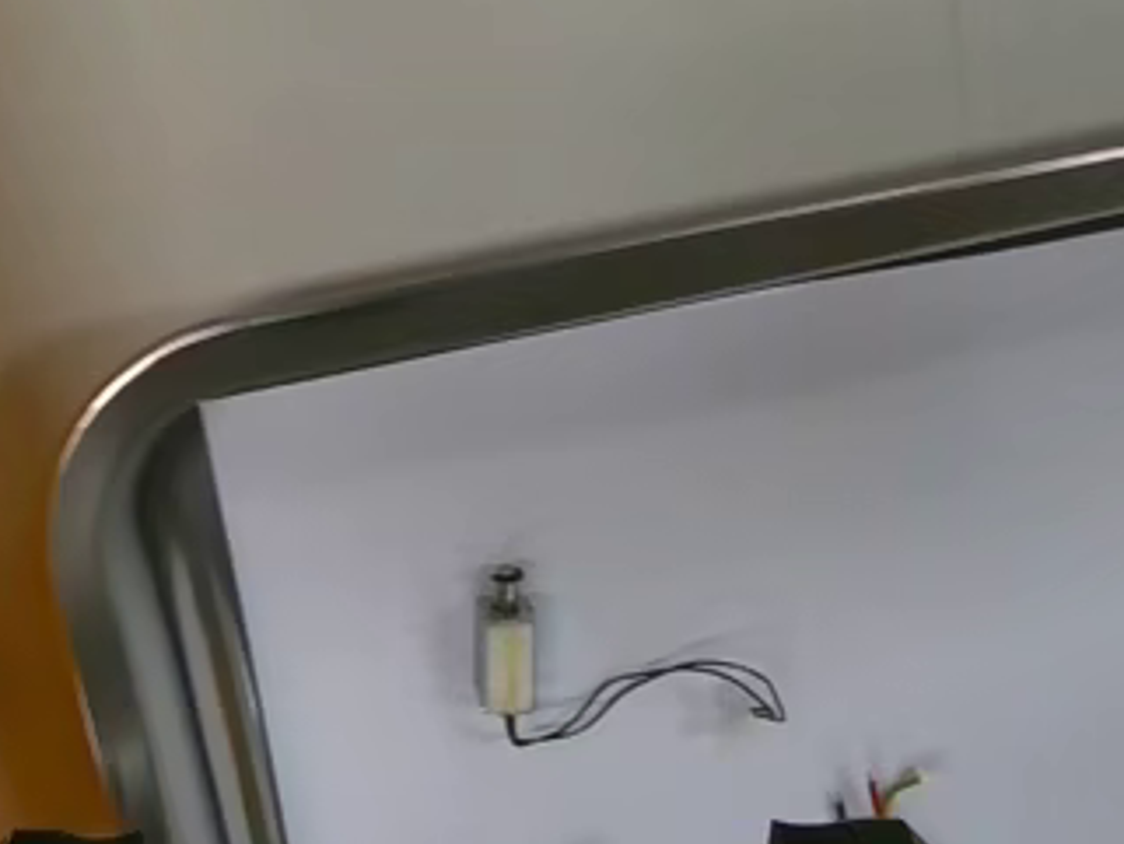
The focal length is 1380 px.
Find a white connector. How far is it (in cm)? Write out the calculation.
Position in the image: (505, 614)
Edges: (505, 565), (505, 716)
Span in pixels = 716 - 565 = 151 px
Actual span ≈ 3.0 cm
Distance from the camera = focal length × actual span / span in pixels = 1380 × 3.0 / 151 = 27.4 cm
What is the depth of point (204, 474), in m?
0.255
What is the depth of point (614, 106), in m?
0.259
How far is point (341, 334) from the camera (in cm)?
22.9
